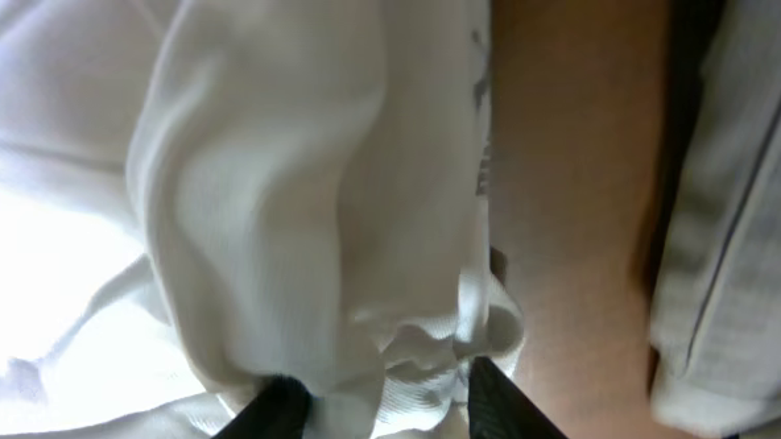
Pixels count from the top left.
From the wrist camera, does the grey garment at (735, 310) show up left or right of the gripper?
right
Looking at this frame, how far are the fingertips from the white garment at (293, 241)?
~41mm
